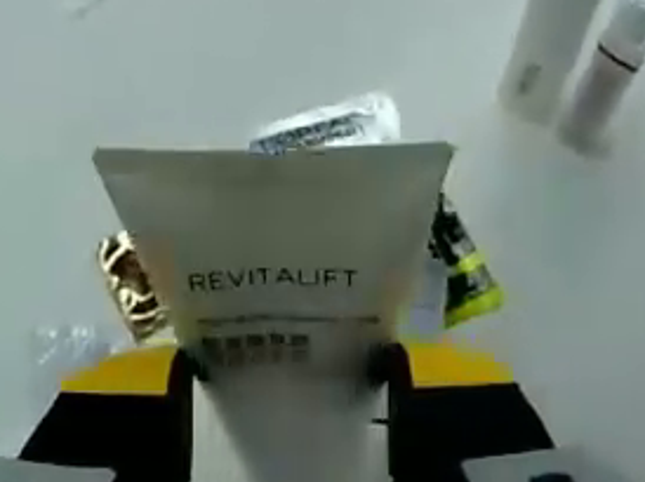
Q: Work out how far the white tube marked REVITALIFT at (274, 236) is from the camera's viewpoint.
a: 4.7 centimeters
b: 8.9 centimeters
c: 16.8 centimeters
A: b
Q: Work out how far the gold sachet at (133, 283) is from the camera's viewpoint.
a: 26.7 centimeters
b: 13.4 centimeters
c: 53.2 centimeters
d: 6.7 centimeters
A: a
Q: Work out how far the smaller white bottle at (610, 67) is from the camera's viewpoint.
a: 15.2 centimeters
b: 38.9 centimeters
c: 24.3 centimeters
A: c
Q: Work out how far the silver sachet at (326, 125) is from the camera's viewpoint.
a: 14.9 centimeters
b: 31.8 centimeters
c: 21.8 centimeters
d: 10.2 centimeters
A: b
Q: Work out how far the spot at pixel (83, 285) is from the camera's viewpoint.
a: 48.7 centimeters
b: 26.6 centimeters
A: b
